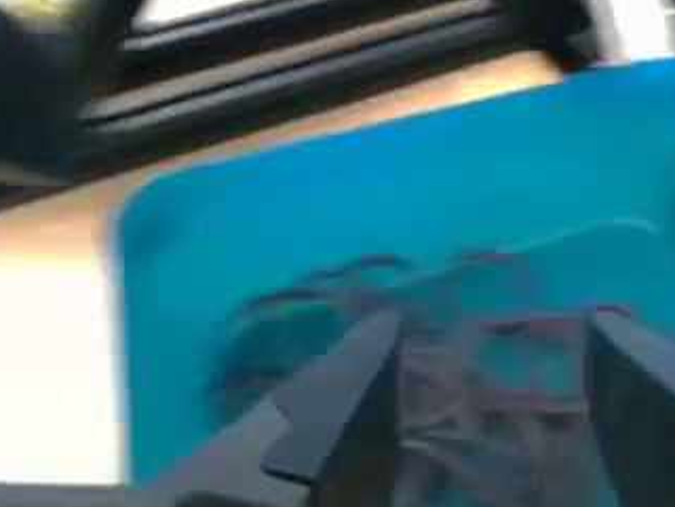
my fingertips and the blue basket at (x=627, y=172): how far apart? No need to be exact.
6 inches.
